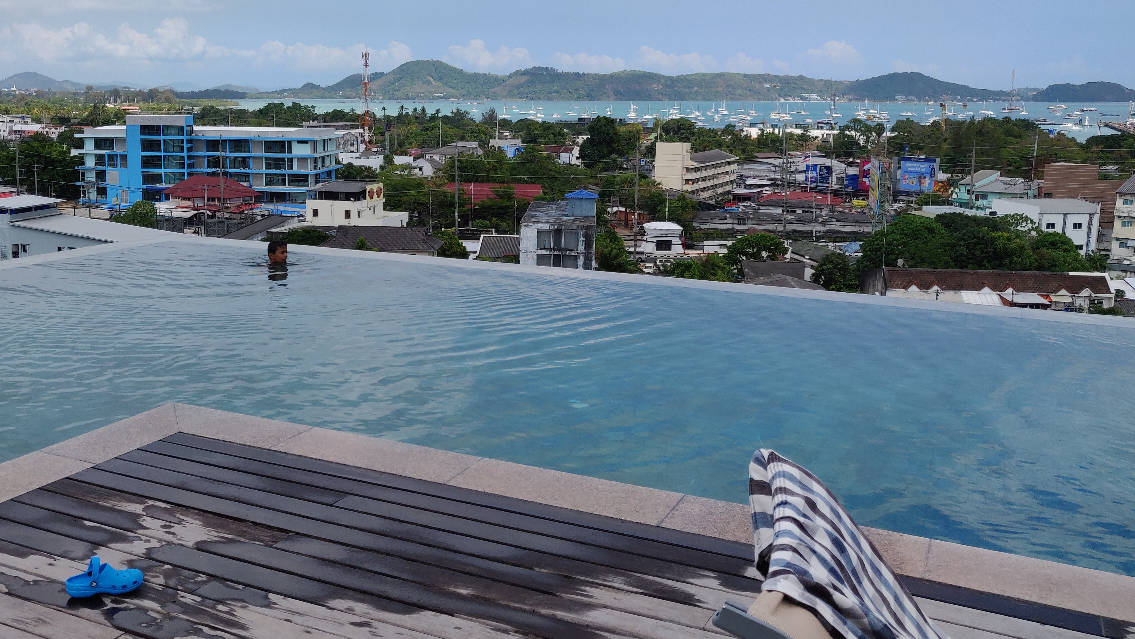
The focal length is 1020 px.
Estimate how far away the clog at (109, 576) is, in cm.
304.2
